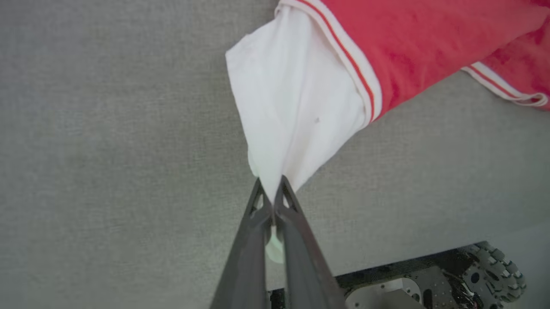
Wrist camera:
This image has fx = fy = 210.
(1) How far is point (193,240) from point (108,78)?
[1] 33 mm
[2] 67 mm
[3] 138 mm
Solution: [3] 138 mm
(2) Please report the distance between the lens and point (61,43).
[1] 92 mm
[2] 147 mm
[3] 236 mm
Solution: [2] 147 mm
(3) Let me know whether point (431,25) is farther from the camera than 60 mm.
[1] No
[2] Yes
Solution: [2] Yes
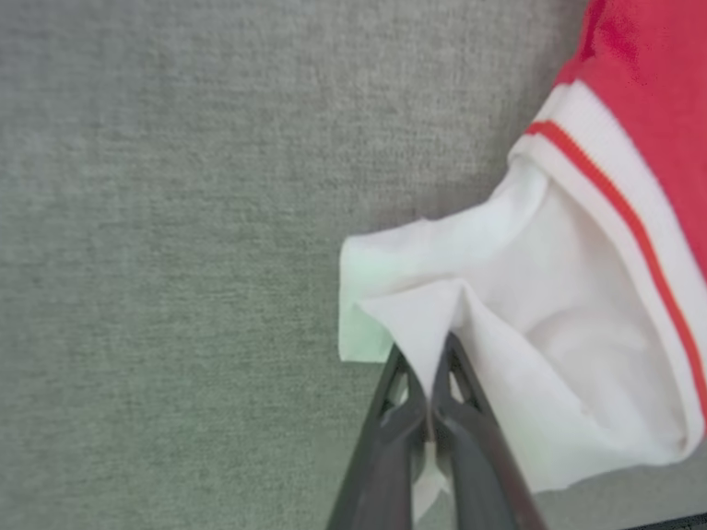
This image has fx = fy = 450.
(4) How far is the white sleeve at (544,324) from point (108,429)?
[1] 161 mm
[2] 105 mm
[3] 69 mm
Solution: [2] 105 mm
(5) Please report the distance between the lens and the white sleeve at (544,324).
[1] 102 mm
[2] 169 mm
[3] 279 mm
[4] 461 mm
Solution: [1] 102 mm
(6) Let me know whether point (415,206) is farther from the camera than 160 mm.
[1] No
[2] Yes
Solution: [1] No
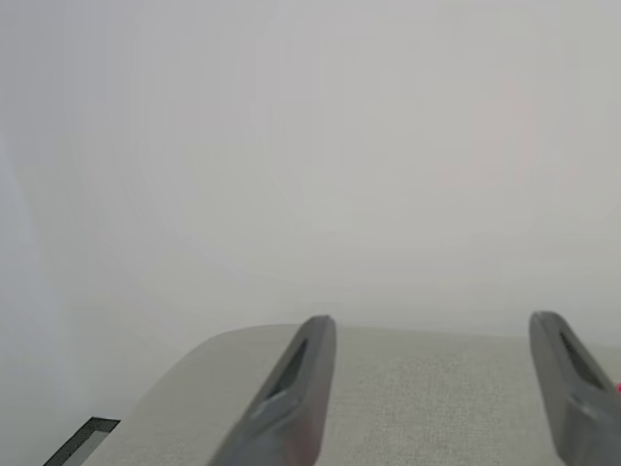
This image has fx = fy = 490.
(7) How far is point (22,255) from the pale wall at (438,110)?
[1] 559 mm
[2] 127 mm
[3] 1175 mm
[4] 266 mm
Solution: [1] 559 mm
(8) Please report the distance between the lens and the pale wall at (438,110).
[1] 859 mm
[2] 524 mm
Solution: [2] 524 mm
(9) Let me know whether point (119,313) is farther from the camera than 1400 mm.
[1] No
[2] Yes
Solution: [1] No
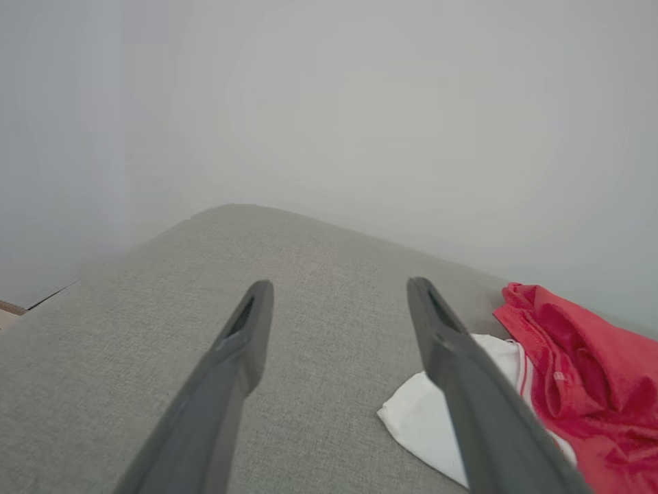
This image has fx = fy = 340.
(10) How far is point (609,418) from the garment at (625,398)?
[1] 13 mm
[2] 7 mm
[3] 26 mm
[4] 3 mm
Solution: [3] 26 mm
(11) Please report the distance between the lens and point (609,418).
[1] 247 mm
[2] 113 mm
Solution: [1] 247 mm
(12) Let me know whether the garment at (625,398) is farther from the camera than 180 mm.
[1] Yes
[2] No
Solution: [1] Yes
